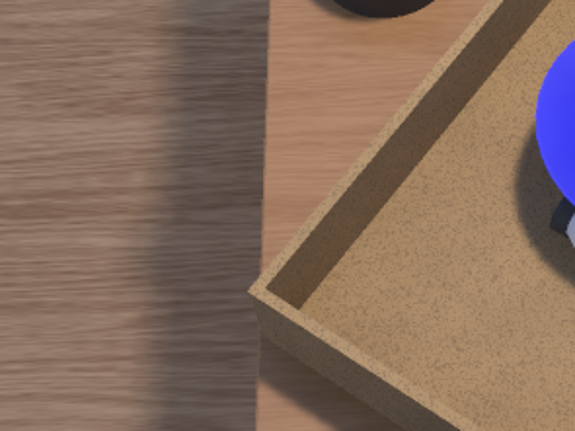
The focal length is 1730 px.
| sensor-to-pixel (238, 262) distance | 2.19 m. |
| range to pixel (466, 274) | 1.24 m. |
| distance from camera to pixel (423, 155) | 1.29 m. |
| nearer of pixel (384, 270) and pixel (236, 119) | Pixel (384, 270). |
